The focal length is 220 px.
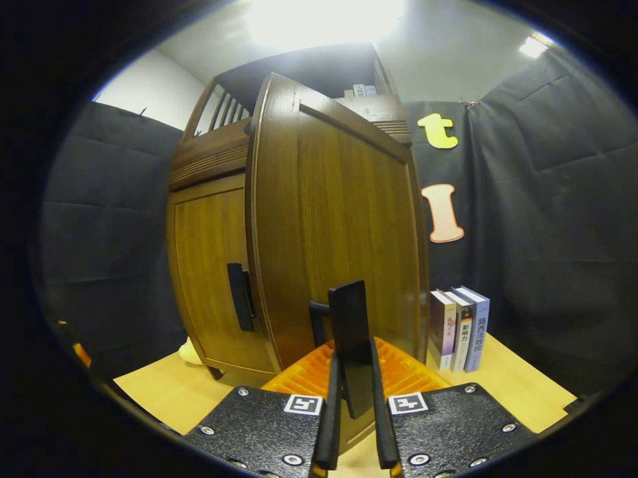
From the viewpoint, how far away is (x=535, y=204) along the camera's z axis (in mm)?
427

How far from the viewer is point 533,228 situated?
43.4 cm

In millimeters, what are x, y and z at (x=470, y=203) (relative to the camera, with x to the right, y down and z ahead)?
(548, -155, 625)

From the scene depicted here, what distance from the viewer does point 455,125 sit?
62.8cm

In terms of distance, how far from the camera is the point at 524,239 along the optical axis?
454 millimetres

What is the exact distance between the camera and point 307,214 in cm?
13.7

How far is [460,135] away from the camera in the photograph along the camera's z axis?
0.620 meters

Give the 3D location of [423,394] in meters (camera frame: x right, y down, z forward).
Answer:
(0.037, 0.070, 0.054)

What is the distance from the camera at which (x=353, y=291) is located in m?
0.114

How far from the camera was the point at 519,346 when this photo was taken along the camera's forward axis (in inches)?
16.30

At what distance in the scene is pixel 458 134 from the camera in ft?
2.052

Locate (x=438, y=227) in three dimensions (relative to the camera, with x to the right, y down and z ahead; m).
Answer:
(0.426, -0.050, 0.673)
